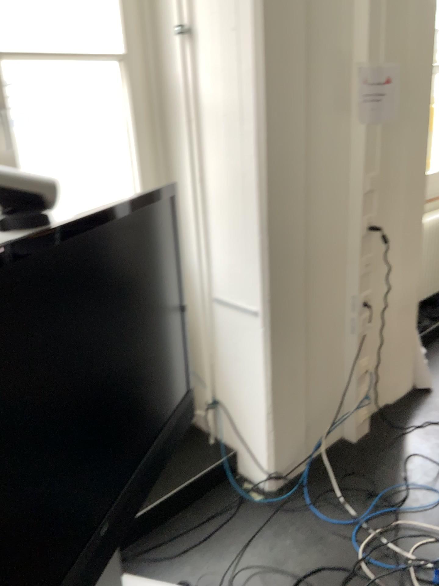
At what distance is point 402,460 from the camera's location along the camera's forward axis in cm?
232

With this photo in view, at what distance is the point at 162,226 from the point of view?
1.49 meters

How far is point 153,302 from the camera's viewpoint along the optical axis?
1447 millimetres

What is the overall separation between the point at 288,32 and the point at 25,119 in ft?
3.09

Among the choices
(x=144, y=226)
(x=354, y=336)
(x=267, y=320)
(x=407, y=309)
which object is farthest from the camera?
(x=407, y=309)

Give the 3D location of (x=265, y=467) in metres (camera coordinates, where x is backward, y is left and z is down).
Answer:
(-2.17, -0.21, 0.79)

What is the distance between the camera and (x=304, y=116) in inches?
72.4

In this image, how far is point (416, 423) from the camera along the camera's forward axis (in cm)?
257

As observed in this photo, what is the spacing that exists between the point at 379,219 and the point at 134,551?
1.80 meters

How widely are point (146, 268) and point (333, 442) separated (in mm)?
1554

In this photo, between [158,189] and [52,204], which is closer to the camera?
[52,204]

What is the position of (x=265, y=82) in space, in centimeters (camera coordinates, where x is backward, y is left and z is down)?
(-164, -15, -68)

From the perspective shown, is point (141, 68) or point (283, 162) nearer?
point (283, 162)

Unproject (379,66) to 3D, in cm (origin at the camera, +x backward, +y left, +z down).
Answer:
(-201, -66, -90)

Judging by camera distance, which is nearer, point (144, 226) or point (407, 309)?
point (144, 226)

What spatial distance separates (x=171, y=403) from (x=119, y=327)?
471 millimetres

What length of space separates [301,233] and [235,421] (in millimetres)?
895

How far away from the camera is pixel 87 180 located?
7.13ft

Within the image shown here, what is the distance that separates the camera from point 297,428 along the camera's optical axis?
7.32 feet

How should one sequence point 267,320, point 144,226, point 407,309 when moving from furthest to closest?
point 407,309, point 267,320, point 144,226

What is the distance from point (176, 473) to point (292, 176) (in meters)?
1.32

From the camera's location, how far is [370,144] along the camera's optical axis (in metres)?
2.07

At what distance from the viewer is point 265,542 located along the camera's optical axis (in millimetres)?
1927
